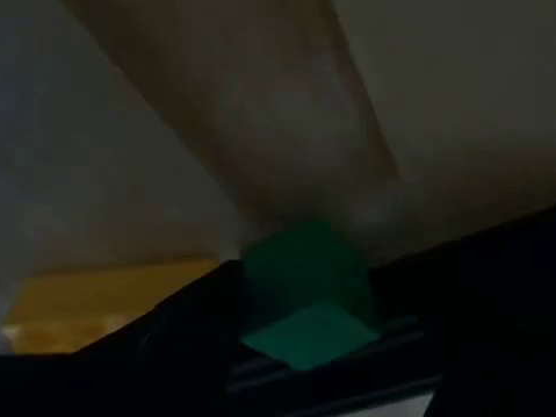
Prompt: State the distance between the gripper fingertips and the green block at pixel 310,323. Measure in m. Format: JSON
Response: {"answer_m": 0.016}

